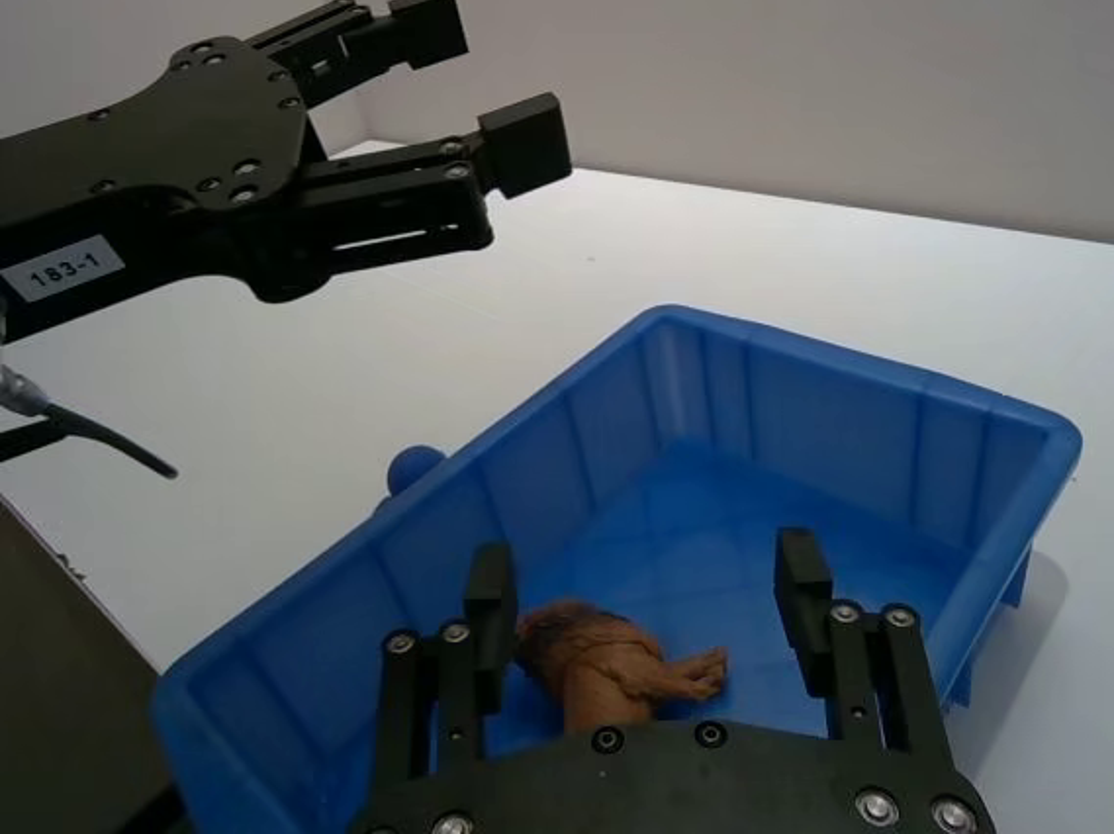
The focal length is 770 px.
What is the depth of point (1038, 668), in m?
0.26
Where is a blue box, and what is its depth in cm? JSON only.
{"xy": [641, 482], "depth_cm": 35.3}
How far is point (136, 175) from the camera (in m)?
0.16
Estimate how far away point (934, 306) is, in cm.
43.9
